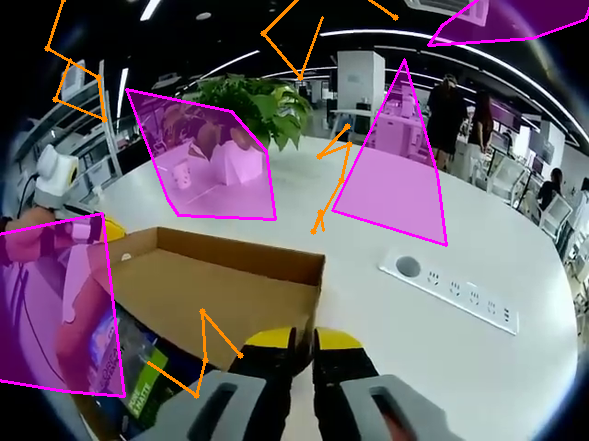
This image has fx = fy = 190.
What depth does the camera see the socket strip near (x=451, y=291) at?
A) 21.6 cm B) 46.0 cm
A
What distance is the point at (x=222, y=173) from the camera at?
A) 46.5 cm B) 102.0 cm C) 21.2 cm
A
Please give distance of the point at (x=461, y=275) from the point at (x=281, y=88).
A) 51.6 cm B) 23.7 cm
A
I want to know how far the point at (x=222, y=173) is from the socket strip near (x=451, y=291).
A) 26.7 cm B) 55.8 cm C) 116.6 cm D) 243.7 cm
B
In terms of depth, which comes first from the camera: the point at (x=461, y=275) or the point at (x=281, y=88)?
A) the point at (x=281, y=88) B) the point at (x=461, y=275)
B
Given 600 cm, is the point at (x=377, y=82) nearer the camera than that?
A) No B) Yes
B
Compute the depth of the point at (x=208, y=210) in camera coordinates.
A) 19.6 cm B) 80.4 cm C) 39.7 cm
C
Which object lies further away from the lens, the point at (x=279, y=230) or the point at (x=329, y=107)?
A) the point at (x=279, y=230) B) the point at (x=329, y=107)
B
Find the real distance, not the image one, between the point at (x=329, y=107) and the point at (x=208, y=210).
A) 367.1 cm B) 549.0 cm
B
